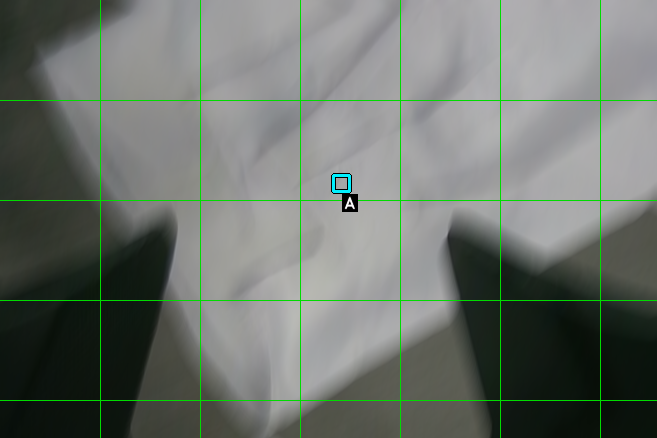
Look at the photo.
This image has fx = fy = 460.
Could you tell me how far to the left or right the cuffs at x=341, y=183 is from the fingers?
Just about 15 mm right.
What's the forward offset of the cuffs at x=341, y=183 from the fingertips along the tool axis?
About 97 mm along the axis.
